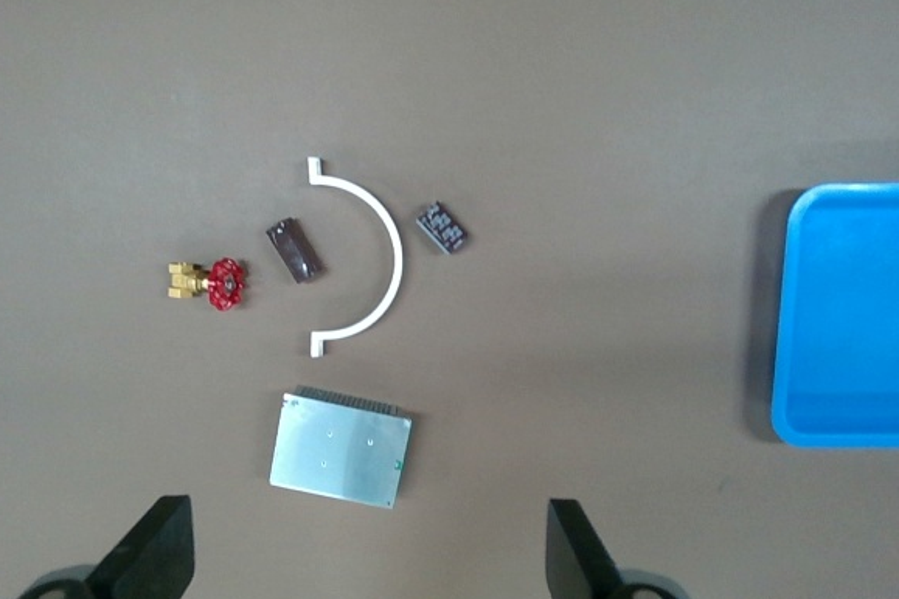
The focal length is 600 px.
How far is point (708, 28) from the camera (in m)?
0.58
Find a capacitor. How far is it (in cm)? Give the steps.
Position in the image: (295, 250)
Edges: (279, 222), (313, 280)
Apparent size = sqrt((313 - 279)^2 + (280 - 222)^2) = 67 px
Real size ≈ 6.6 cm
Distance = focal length * real size / apparent size = 600 * 6.6 / 67 = 59.1 cm
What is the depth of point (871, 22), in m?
0.57
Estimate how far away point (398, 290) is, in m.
0.62
